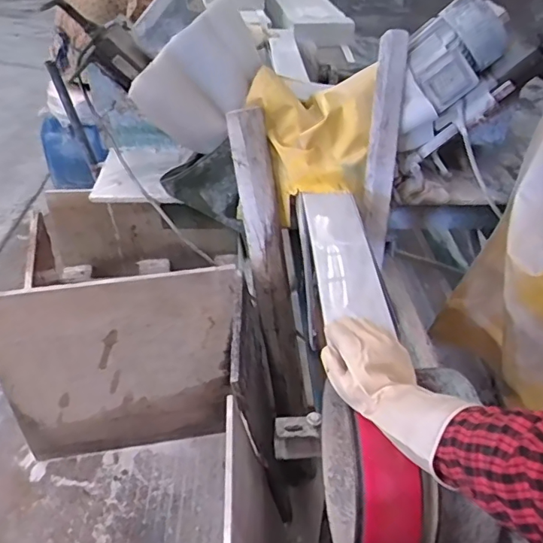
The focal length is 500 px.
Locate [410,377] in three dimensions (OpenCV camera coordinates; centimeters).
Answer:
(17.9, 13.6, 64.7)

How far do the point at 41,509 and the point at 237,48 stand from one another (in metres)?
1.19

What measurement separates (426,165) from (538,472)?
995mm

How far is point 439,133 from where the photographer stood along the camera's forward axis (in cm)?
110.1

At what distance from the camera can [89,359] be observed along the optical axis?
1163 millimetres

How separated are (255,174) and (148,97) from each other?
0.843ft

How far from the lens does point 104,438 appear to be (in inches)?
53.52

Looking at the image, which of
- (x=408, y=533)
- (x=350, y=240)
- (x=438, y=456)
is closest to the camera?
(x=438, y=456)

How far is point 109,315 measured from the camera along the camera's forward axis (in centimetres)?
109.3

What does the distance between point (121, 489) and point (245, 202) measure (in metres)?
0.83

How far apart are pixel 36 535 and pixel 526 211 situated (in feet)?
4.39

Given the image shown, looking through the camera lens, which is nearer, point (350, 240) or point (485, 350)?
point (350, 240)

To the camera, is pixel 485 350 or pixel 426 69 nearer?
pixel 426 69

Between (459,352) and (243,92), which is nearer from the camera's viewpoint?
(243,92)

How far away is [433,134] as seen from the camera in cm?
110.5

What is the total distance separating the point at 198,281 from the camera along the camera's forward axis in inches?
42.93

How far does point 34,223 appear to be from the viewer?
1.54 meters

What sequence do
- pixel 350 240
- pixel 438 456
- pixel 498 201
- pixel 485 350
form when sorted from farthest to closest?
pixel 485 350, pixel 498 201, pixel 350 240, pixel 438 456

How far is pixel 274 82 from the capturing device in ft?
3.46

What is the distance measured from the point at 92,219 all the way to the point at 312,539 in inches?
49.64

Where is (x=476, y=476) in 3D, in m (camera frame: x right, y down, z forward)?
(0.184, 0.184, 0.452)

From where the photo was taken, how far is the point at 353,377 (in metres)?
0.61

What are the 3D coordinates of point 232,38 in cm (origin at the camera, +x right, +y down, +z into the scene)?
(-7.9, -47.5, 100.9)
